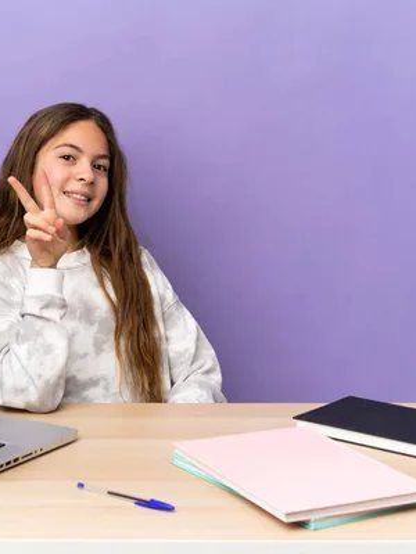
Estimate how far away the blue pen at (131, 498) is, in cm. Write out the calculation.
Opposite edges: (76, 486), (175, 509)
Physical size across the line of sight ≈ 11.5 cm
Size in pixels = √((175 − 76)² + (509 − 486)²) = 102 px
Focal length ≈ 980 px
Depth = focal length × physical size / size in pixels = 980 × 11.5 / 102 = 110.5 cm
